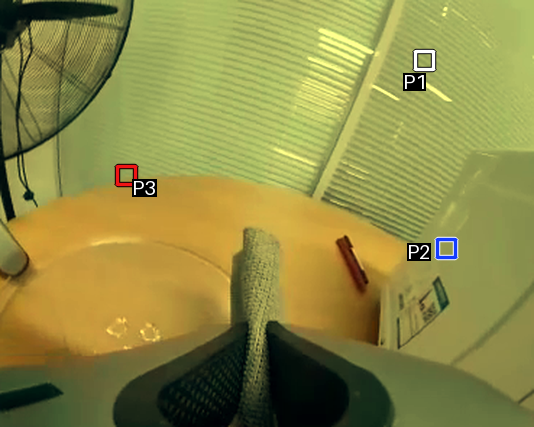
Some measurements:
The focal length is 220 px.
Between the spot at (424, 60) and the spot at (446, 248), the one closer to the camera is the spot at (446, 248).
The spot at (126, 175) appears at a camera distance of 75.4 centimeters.
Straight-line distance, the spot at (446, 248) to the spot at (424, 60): 66.4 centimeters.
